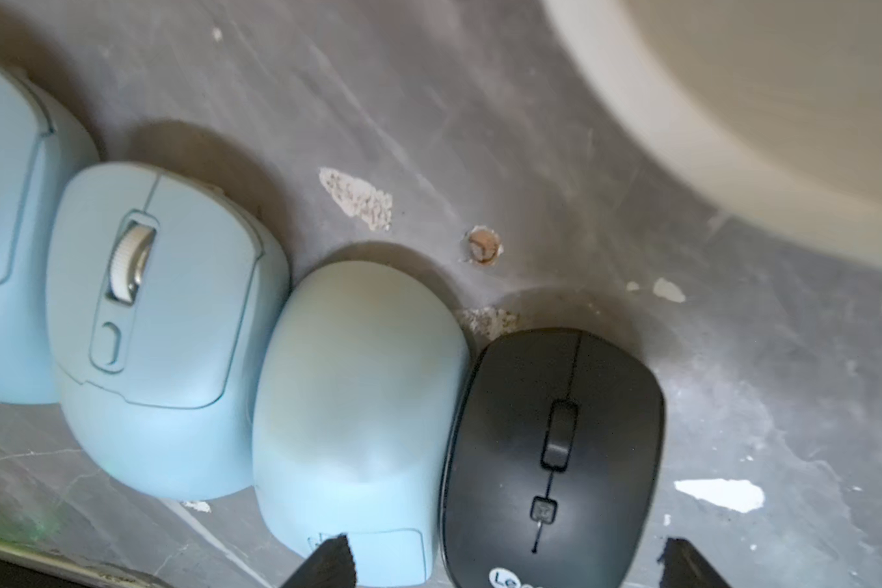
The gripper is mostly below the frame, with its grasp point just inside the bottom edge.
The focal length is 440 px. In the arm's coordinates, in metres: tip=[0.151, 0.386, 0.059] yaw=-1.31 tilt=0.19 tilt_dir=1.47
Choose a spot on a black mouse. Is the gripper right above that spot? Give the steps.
Black mouse: pixel (555, 458)
Spot straight below the gripper: (507, 486)
Offset right in the image ≈ 0.012 m
Offset up in the image ≈ 0.008 m
Image right, in the arm's axes = (cos(yaw), sin(yaw)) = (cos(-1.31), sin(-1.31)) = (0.258, -0.966)
Image up, in the arm's axes = (-sin(yaw), cos(yaw)) = (0.966, 0.258)
Move = offset right × image right + offset up × image up = 0.012 × (0.258, -0.966) + 0.008 × (0.966, 0.258) = (0.011, -0.010) m
New position = tip + move = (0.151, 0.386) + (0.011, -0.010) = (0.162, 0.376) m
Distance to move = √(0.011² + (-0.010)²) = 0.015 m
Lined up (within 0.02 m)? 0.015 < 0.02, so yes
